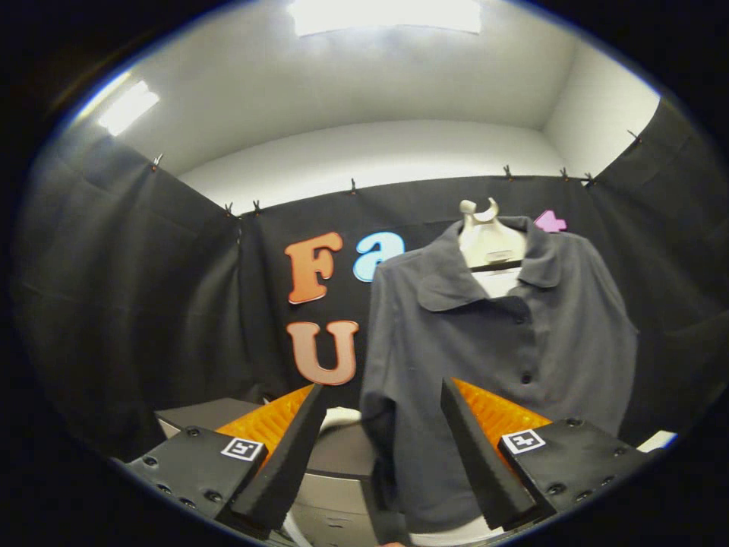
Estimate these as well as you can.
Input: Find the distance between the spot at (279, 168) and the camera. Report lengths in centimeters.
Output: ~171 centimeters
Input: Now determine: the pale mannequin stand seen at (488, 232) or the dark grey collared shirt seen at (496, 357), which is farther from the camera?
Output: the pale mannequin stand
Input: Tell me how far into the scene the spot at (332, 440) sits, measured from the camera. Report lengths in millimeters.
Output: ~402 millimeters
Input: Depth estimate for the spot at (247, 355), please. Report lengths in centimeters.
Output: ~112 centimeters
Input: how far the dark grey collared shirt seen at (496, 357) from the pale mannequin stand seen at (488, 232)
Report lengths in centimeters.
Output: ~24 centimeters
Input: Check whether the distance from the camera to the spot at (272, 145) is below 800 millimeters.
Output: no
